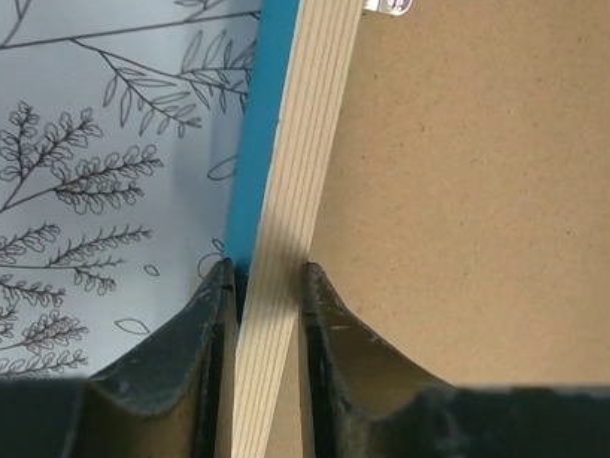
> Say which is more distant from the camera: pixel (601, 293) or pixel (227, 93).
Pixel (601, 293).
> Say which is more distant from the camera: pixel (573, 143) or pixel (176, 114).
Pixel (573, 143).
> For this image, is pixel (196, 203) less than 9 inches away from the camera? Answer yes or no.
Yes.
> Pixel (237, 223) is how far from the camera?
Around 5.8 inches.
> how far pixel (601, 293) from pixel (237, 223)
Around 5.9 inches.
